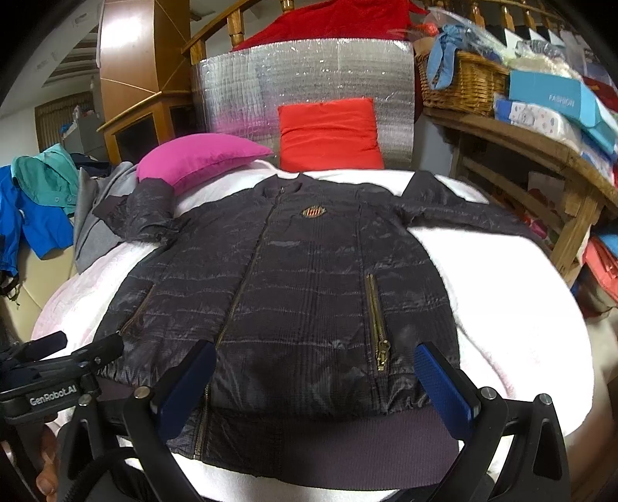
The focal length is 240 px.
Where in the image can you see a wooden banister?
[231, 34]

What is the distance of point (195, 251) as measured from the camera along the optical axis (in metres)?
0.375

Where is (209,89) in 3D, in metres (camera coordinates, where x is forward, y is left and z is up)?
(0.755, 0.469, 0.812)

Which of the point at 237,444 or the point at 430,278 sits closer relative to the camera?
the point at 237,444

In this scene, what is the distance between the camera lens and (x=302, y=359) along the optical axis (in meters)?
0.200

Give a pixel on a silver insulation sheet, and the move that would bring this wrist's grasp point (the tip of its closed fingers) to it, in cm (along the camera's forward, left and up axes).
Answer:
[309, 73], offset (60.1, 2.1, 85.0)

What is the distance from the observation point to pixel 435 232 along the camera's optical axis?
15.79 inches

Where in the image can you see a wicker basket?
[463,85]

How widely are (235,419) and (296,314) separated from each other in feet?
0.406

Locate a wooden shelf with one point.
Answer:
(541,154)

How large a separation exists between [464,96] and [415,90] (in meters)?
0.422

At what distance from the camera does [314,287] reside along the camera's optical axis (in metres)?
0.280

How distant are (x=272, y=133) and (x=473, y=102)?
2.693 ft

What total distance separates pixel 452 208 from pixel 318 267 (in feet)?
0.999

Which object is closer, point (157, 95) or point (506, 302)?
point (506, 302)

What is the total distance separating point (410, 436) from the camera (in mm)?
137

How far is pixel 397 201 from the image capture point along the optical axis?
16.75 inches

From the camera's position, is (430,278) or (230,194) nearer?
(430,278)

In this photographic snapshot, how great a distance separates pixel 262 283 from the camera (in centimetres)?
29.6

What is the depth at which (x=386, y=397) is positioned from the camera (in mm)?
162

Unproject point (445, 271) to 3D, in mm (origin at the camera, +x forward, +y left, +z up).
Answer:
(323, -200, -2)
